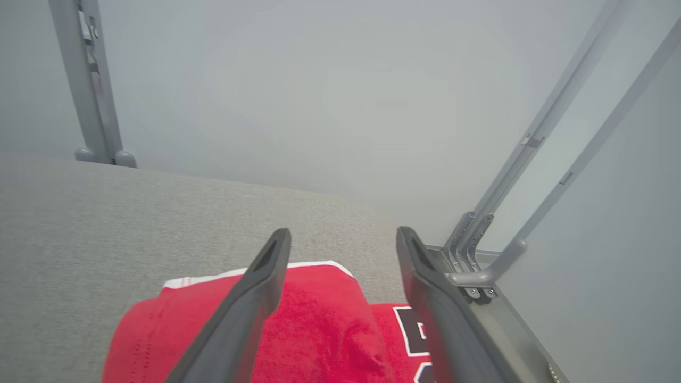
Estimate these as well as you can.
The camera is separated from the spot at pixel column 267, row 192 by 39 centimetres.
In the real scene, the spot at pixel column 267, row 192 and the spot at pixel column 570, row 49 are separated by 73 centimetres, point to point.
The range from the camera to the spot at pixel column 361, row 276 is 29 centimetres.
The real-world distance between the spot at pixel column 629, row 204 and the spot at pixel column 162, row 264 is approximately 78 centimetres.
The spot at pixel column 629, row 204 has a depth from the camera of 50 centimetres.
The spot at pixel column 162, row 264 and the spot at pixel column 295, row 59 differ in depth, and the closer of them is the spot at pixel column 162, row 264.
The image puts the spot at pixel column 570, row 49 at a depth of 57 centimetres.
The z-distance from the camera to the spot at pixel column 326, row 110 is 59 centimetres.
